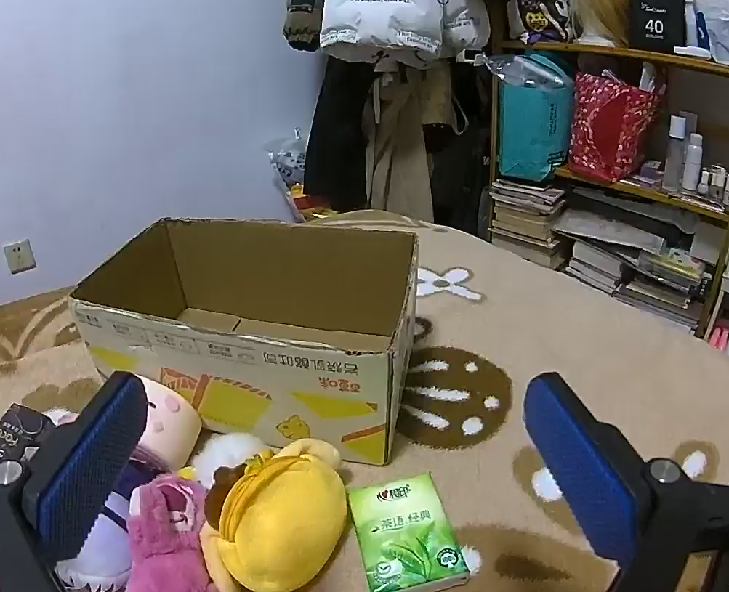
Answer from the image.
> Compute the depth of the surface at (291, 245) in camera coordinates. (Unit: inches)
15.1 in
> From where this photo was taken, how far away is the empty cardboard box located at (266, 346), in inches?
10.1 in
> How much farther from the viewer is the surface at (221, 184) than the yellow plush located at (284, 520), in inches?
44.3 in
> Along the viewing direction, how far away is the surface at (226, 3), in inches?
43.0 in
